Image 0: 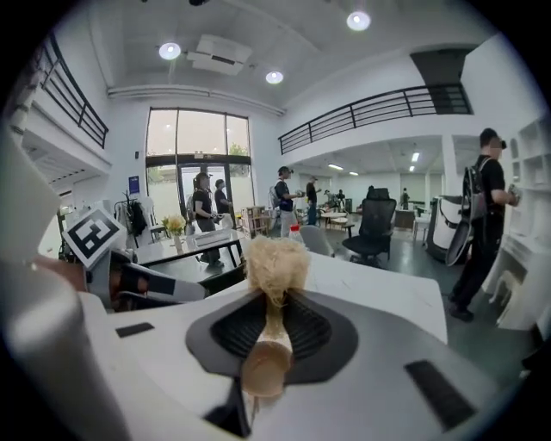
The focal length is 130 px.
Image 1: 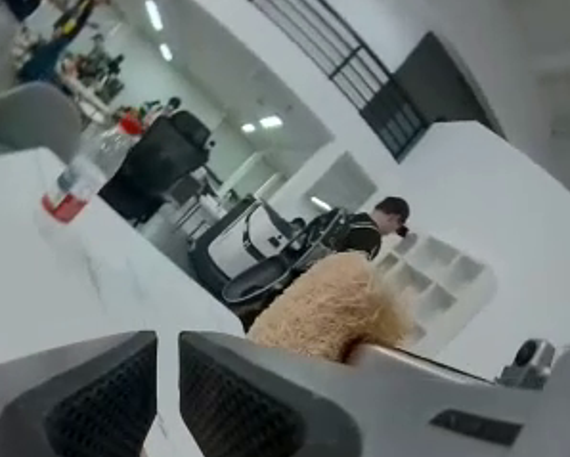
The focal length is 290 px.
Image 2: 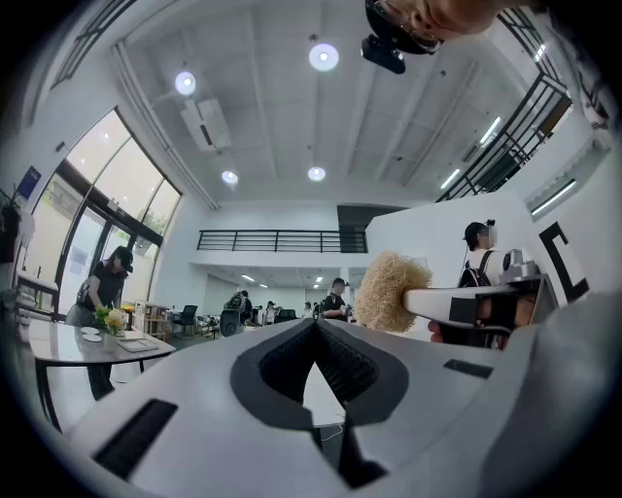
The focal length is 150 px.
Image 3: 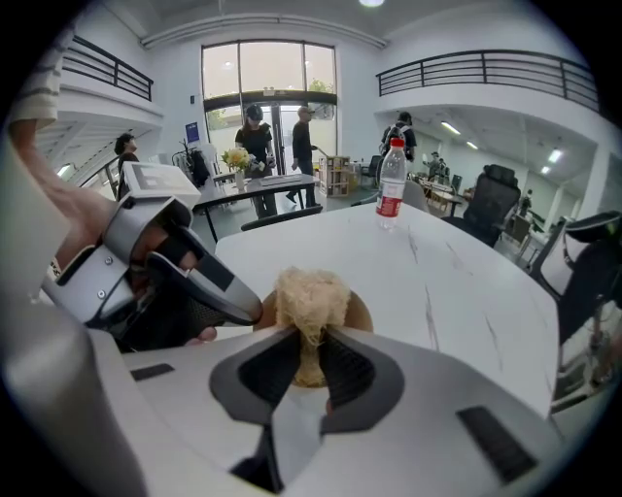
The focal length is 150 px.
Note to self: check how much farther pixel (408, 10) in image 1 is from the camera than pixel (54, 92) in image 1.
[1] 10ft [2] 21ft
[1]
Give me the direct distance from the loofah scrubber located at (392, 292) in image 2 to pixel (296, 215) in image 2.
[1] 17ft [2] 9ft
[1]
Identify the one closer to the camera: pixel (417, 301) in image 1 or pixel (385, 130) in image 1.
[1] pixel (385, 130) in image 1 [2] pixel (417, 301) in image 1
[2]
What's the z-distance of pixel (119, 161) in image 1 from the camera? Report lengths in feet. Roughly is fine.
1ft
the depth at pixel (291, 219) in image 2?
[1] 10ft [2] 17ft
[2]
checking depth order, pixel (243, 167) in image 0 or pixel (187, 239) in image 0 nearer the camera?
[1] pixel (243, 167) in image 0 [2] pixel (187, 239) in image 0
[2]
